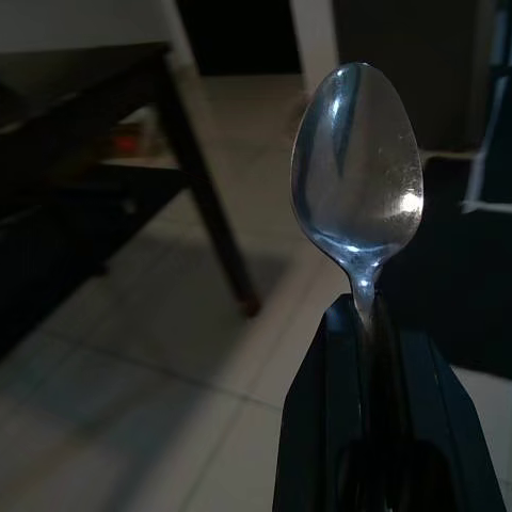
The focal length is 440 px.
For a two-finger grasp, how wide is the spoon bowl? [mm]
39 mm

